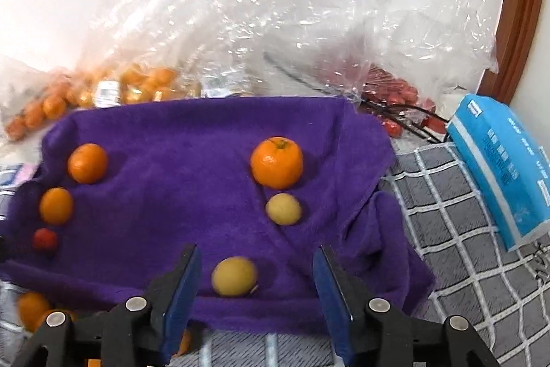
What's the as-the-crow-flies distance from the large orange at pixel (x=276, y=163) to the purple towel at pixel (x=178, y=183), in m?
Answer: 0.093 m
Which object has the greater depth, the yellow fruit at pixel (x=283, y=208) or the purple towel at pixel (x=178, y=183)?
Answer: The purple towel
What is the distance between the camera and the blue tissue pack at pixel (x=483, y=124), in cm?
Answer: 20.3 cm
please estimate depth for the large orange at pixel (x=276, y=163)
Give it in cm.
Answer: 21.7 cm
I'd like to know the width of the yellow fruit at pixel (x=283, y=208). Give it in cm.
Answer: 2.6 cm
